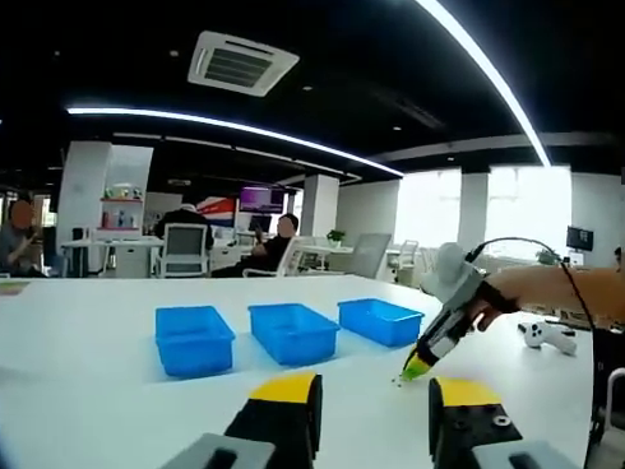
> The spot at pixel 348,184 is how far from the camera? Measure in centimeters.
576.6 cm
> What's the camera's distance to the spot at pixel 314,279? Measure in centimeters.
124.3 cm
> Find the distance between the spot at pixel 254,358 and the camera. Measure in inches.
16.2 in
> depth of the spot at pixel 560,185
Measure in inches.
106.0 in
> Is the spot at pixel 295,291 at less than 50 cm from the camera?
No
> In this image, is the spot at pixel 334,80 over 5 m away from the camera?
No
